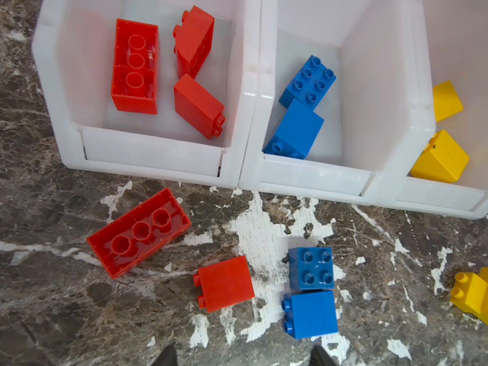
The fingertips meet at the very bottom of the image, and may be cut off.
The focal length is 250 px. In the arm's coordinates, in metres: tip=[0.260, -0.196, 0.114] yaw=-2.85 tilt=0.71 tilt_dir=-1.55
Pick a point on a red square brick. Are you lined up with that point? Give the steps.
Red square brick: pixel (224, 283)
Where the gripper would land if lowered straight down: (209, 317)
Error right in the image ≈ 0.010 m
Error up in the image ≈ 0.025 m
Image right, in the arm's axes = (cos(yaw), sin(yaw)) = (cos(-2.85), sin(-2.85)) = (-0.958, -0.287)
Image up, in the arm's axes = (-sin(yaw), cos(yaw)) = (0.287, -0.958)
Move = error right · image right + error up · image up = 0.010 · (-0.958, -0.287) + 0.025 · (0.287, -0.958) = (-0.002, -0.027) m
New position = tip + move = (0.260, -0.196) + (-0.002, -0.027) = (0.258, -0.223) m
Distance to move = √((-0.002)² + (-0.027)²) = 0.027 m
Lined up (within 0.02 m)? 0.027 ≥ 0.02, so no
